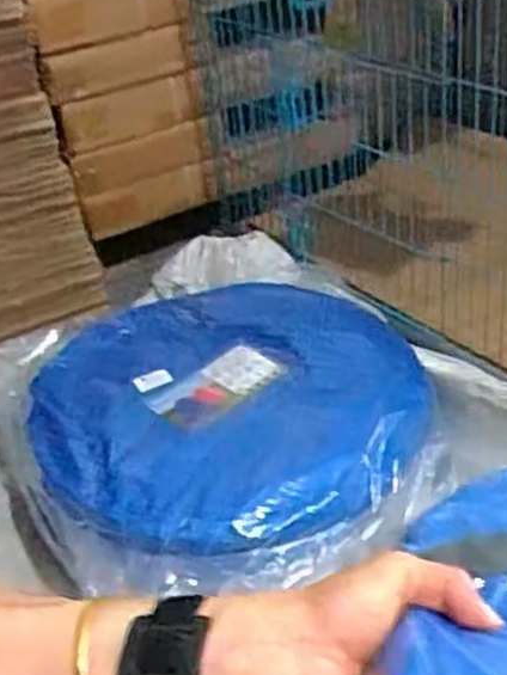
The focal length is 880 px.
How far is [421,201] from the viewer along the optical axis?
5.468 feet

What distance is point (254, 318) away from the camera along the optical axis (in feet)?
4.401

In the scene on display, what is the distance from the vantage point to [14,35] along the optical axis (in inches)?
46.40

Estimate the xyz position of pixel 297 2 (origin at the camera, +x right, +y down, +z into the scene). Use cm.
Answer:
(8.2, -62.3, 166.4)

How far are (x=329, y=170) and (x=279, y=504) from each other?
3.050ft

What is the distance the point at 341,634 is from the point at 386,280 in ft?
4.044

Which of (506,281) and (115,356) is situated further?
(506,281)

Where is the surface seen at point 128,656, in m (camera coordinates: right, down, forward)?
(-0.054, 0.138, 0.381)

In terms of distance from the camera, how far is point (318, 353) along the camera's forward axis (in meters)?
1.248

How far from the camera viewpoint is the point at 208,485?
106.8 centimetres

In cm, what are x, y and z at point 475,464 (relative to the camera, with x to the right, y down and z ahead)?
(27.2, 15.6, 106.3)

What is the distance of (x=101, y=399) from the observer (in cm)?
120.7

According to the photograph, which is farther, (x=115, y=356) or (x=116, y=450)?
(x=115, y=356)

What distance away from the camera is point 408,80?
165.4cm

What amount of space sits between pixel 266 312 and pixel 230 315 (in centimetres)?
5.5

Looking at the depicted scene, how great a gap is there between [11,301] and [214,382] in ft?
1.109

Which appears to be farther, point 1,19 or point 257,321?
point 257,321

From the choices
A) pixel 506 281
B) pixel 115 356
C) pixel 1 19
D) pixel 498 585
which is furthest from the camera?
pixel 506 281

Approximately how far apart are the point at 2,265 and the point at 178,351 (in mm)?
279

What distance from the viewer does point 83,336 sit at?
1.348m

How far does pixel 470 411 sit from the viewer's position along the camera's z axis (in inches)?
45.42

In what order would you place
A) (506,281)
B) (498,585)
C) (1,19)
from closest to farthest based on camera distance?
(498,585) < (1,19) < (506,281)

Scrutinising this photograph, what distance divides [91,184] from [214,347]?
567mm
